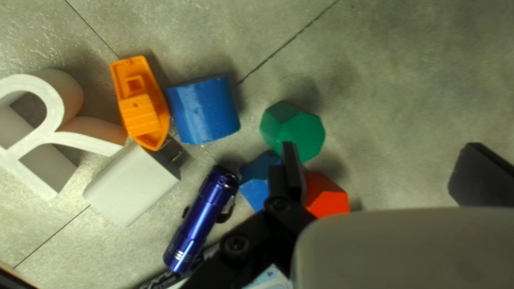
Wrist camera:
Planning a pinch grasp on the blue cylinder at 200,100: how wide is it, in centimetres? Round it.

Approximately 4 centimetres

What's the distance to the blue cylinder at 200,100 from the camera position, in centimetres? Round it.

Approximately 19 centimetres

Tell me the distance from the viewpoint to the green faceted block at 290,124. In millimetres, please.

Approximately 198 millimetres

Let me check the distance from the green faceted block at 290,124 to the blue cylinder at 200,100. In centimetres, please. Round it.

Approximately 6 centimetres

